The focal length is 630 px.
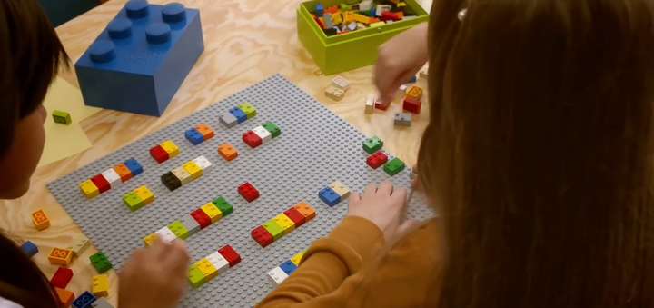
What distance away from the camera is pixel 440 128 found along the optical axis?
52 centimetres

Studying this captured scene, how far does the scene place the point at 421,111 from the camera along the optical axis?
1133 mm

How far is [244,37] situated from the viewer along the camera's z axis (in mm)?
1298

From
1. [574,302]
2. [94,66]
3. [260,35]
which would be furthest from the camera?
[260,35]

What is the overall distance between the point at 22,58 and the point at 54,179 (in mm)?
496

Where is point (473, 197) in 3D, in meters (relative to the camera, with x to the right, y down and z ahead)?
(0.11, 0.03, 0.49)

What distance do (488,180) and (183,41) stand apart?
2.72 feet

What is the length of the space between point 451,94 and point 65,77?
0.94 metres

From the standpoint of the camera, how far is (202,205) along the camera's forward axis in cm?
95

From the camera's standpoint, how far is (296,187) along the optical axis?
99 centimetres

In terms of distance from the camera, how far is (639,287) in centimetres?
50

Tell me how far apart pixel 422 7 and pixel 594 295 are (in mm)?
861

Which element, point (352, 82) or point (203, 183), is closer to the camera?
point (203, 183)

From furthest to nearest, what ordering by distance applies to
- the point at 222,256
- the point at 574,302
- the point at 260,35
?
the point at 260,35, the point at 222,256, the point at 574,302

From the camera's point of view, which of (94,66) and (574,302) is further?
(94,66)

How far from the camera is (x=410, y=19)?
1.20m

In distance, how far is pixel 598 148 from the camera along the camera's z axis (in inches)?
17.4

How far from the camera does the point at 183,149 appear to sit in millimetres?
1058

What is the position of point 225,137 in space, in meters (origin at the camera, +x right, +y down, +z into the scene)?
(-0.17, -0.03, 1.08)

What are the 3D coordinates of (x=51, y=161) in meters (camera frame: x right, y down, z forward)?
(-0.45, 0.01, 1.03)

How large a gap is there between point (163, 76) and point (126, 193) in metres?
0.24

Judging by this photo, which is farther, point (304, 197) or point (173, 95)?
point (173, 95)

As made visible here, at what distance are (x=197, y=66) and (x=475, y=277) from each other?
85 cm
